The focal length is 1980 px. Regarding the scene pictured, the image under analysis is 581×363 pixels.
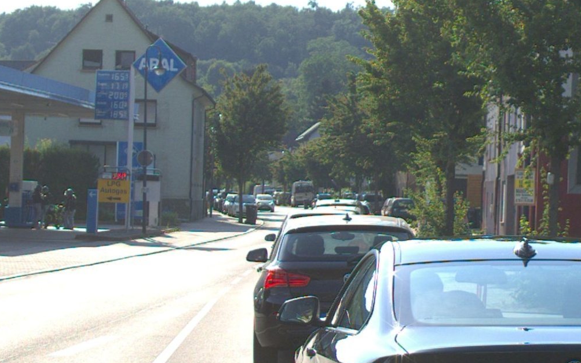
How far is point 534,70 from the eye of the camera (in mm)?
29276

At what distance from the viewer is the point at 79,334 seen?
23224 mm

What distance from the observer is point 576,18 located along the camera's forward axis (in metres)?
28.0

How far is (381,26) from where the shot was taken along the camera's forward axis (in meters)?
49.1

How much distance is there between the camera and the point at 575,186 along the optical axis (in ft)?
97.8

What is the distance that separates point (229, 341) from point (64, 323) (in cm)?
412

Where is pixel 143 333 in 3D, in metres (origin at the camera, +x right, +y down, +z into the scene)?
(-1.71, 1.77, 23.19)

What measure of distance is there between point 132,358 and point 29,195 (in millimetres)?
61099

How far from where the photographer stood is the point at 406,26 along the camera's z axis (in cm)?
4793

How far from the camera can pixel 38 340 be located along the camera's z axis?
22.0 m

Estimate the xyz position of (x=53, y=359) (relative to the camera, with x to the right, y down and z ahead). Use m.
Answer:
(-2.32, 1.73, 19.39)

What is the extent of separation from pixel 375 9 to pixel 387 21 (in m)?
0.41

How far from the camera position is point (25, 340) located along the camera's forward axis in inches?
864

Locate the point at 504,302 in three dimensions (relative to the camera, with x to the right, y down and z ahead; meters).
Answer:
(1.03, 0.58, 9.56)

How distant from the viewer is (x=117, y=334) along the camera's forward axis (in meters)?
23.0
